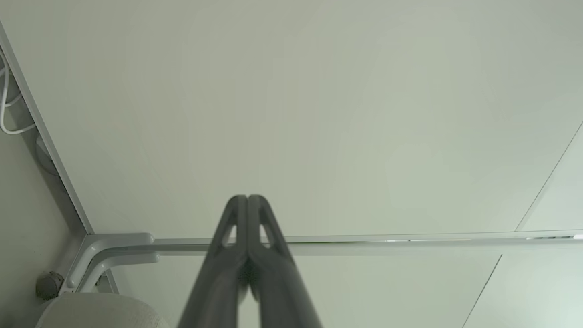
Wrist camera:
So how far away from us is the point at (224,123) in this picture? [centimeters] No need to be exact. 70 cm
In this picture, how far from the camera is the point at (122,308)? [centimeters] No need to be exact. 60 cm
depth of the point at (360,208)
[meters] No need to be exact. 0.87 m
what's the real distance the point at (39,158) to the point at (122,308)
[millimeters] 439 mm
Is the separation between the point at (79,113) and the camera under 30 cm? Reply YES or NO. NO
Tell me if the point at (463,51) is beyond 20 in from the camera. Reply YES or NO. YES
